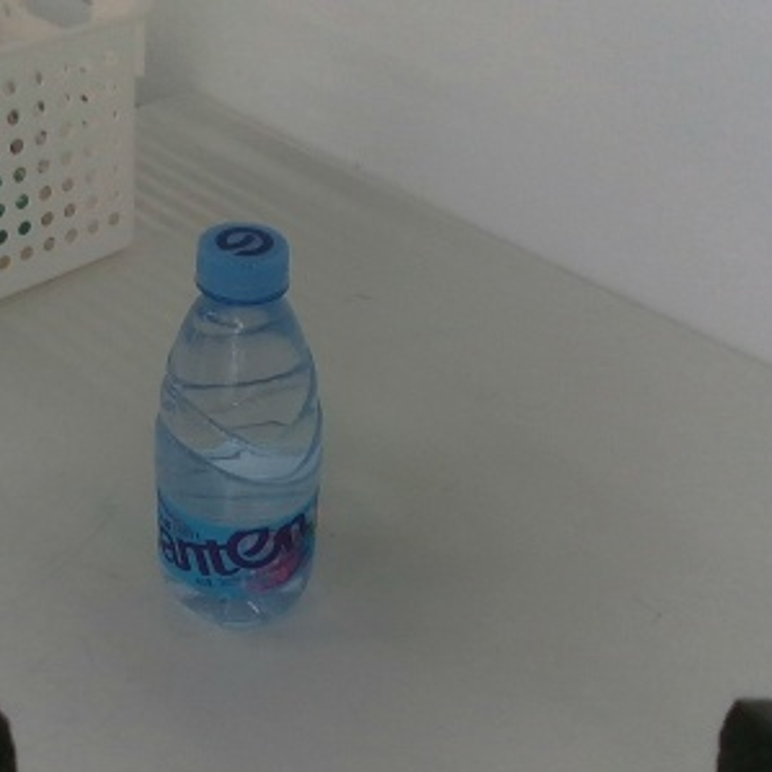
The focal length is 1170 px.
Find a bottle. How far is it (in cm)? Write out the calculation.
Pixel: (238, 427)
Endpoints: (158, 426), (318, 426)
Size in pixels = 318 - 158 = 160 px
Physical size ≈ 5.9 cm
Depth = focal length × physical size / size in pixels = 1170 × 5.9 / 160 = 43.1 cm
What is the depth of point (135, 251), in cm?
71.1
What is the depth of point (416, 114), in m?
0.74
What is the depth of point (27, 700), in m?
0.45
